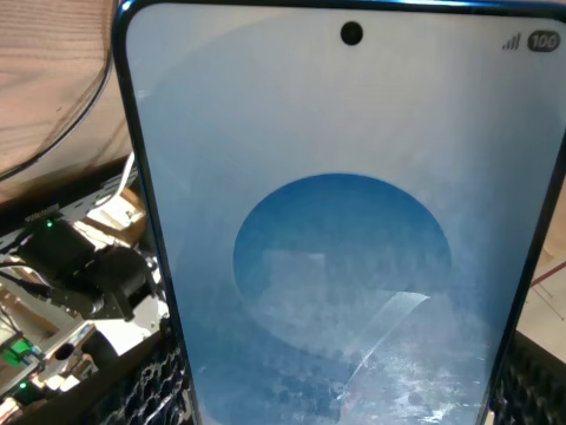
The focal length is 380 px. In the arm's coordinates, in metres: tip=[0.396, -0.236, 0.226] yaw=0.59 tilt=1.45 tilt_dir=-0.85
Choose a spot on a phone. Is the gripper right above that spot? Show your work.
Phone: pixel (355, 128)
Going straight down, the gripper lands at: (337, 348)
Gap right in the picture ~ 0.042 m
Gap up in the picture ~ 0.012 m
Picture right, in the arm's axes = (cos(yaw), sin(yaw)) = (cos(0.59), sin(0.59)) = (0.831, 0.556)
Picture up, in the arm's axes = (-sin(yaw), cos(yaw)) = (-0.556, 0.831)
Move = gap right * picture right + gap up * picture up = 0.042 * (0.831, 0.556) + 0.012 * (-0.556, 0.831) = (0.028, 0.033) m
Target = tip + move = (0.396, -0.236) + (0.028, 0.033) = (0.424, -0.203) m
Length of the move = sqrt(0.028**2 + 0.033**2) = 0.043 m
Lined up (within 0.02 m)? 0.043 >= 0.02, so no
